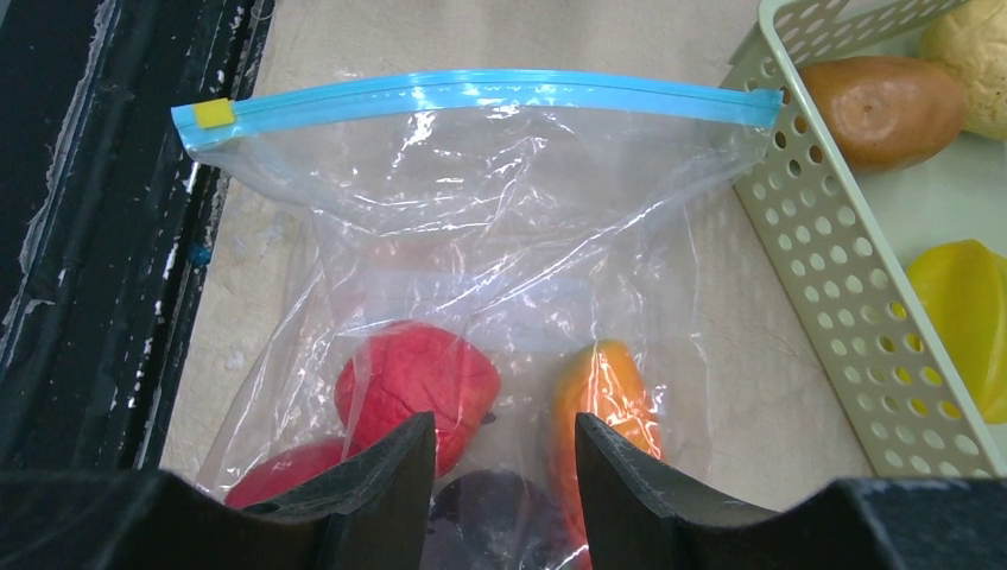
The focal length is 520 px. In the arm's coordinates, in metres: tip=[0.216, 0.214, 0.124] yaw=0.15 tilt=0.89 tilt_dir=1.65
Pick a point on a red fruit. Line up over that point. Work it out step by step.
Red fruit: at (428, 373)
Going straight down, the gripper lands at: (489, 403)
Gap right in the picture: about -0.026 m
Gap up in the picture: about 0.012 m
Picture right, in the arm's axes = (cos(yaw), sin(yaw)) = (cos(0.15), sin(0.15)) = (0.989, 0.149)
Picture up, in the arm's axes = (-sin(yaw), cos(yaw)) = (-0.149, 0.989)
Move = gap right * picture right + gap up * picture up = -0.026 * (0.989, 0.149) + 0.012 * (-0.149, 0.989) = (-0.028, 0.008) m
Target = tip + move = (0.216, 0.214) + (-0.028, 0.008) = (0.188, 0.222) m
Distance to move = sqrt((-0.028)^2 + 0.008^2) = 0.029 m
Lined up already (within 0.02 m)? 0.029 >= 0.02, so no
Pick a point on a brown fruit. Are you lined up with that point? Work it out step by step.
Brown fruit: at (890, 101)
Going straight down, the gripper lands at: (489, 403)
Gap right in the picture: about 0.192 m
Gap up in the picture: about 0.140 m
Picture right, in the arm's axes = (cos(yaw), sin(yaw)) = (cos(0.15), sin(0.15)) = (0.989, 0.149)
Picture up, in the arm's axes = (-sin(yaw), cos(yaw)) = (-0.149, 0.989)
Move = gap right * picture right + gap up * picture up = 0.192 * (0.989, 0.149) + 0.140 * (-0.149, 0.989) = (0.169, 0.167) m
Target = tip + move = (0.216, 0.214) + (0.169, 0.167) = (0.385, 0.381) m
Distance to move = sqrt(0.169^2 + 0.167^2) = 0.238 m
Lined up (within 0.02 m)? 0.238 >= 0.02, so no
